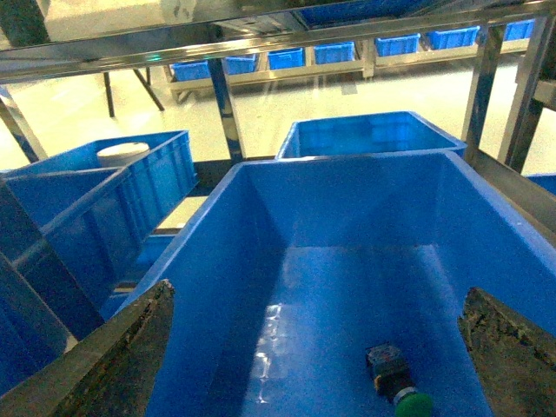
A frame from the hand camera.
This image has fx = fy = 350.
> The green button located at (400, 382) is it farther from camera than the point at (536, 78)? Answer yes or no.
no
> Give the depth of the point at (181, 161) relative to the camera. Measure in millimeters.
968 mm
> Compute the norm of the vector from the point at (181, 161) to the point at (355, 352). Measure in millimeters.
730 mm
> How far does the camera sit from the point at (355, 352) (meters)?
0.432 m
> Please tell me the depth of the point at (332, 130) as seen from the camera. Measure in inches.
38.0 in
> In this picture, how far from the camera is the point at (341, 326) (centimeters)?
47.3 cm
